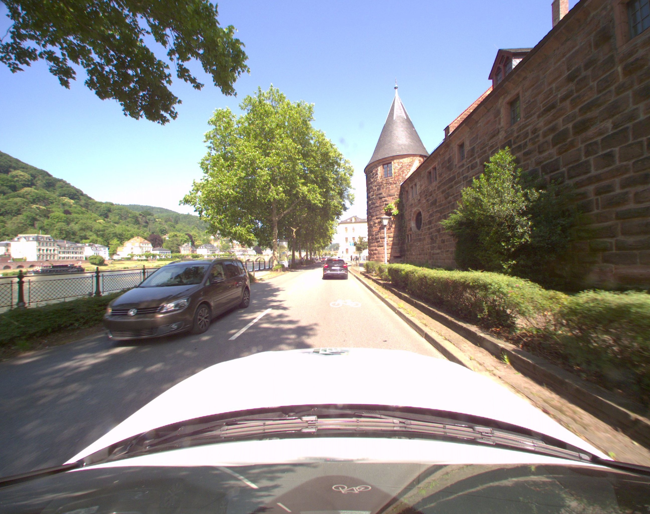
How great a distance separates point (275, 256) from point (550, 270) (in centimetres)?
2440

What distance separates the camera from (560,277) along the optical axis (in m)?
8.46

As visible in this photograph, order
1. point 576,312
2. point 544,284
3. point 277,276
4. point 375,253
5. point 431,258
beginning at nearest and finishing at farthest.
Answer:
point 576,312, point 544,284, point 431,258, point 277,276, point 375,253

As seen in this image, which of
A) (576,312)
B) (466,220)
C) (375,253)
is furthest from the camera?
(375,253)

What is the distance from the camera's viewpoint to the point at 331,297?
30.7 ft

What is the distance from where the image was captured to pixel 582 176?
7.62 metres

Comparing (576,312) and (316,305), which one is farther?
(316,305)

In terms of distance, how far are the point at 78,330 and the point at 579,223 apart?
14.3 metres

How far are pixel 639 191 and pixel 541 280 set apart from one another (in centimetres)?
344

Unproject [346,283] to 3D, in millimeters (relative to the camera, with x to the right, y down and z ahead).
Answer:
(997, 1656, 14668)

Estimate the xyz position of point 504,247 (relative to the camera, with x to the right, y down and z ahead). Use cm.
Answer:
(618, -28, 861)

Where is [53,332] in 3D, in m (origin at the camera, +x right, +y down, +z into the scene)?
(-5.86, 1.60, 5.16)

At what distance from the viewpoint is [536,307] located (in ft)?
10.6

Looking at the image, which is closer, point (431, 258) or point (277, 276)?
point (431, 258)

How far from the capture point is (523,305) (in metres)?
3.44

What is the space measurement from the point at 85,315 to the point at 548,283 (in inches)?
548

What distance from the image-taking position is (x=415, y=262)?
67.7 feet

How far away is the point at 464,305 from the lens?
469 centimetres

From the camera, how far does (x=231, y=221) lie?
1042 inches

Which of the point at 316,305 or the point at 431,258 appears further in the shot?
the point at 431,258

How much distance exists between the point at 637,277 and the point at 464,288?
5.63 metres

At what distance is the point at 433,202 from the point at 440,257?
13.6 feet

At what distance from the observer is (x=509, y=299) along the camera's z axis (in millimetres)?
3363
